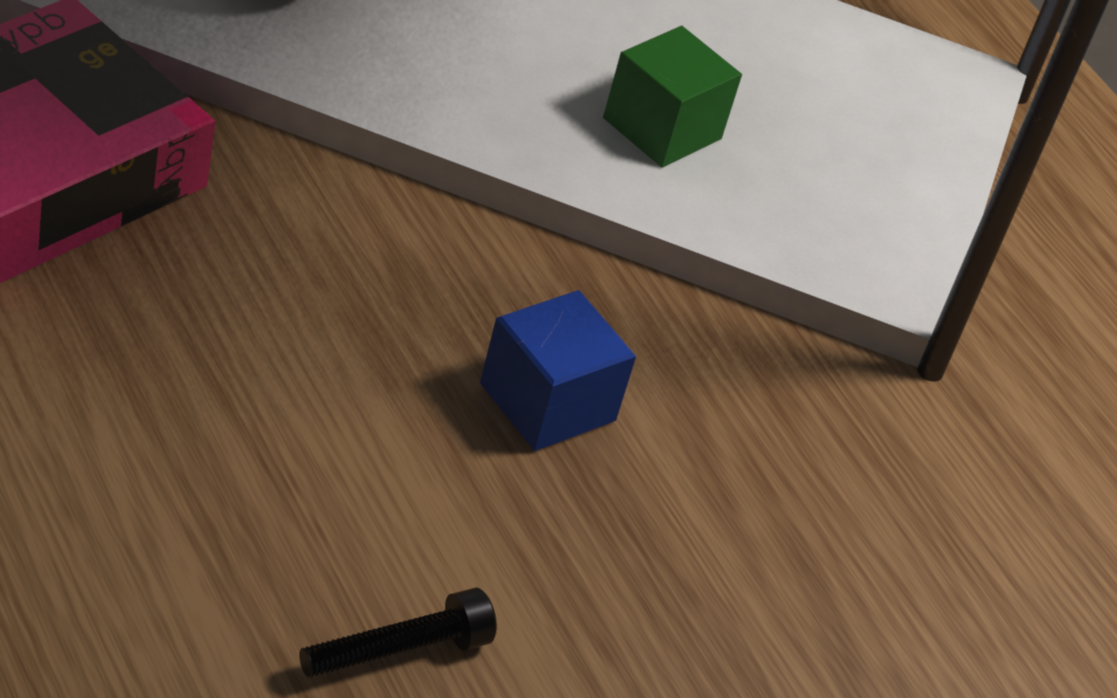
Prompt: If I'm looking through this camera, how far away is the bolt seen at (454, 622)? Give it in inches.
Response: The bolt seen at (454, 622) has a depth from the camera of 25.0 inches.

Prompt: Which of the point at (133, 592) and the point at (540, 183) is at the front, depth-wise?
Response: Of the point at (133, 592) and the point at (540, 183), the shallower in depth is the point at (133, 592).

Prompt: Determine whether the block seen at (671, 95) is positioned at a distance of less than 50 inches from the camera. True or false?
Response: True

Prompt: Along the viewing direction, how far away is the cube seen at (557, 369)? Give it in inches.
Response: The depth at the cube seen at (557, 369) is 26.8 inches.

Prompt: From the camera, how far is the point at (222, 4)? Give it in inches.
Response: Measured from the camera, the point at (222, 4) is 31.2 inches away.

